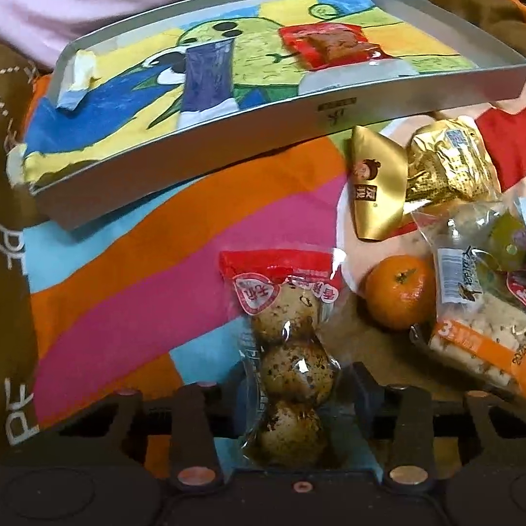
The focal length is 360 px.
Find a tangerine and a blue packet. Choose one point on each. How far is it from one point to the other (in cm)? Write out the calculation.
Tangerine: at (400, 290), depth ≈ 15.6 cm
Blue packet: at (206, 77), depth ≈ 21.4 cm
Offset in the image plane ≈ 18.2 cm
Depth offset = 21.4 − 15.6 = 5.8 cm
Straight-line distance = √(offset in the image plane² + depth offset²) = √(18.2² + 5.8²) = 19.1 cm
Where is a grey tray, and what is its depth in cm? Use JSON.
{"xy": [347, 115], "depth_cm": 18.9}
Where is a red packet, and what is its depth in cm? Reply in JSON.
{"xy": [330, 42], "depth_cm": 22.5}
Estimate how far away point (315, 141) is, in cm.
19.9
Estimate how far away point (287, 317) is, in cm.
14.7
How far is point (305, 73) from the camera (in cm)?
23.5
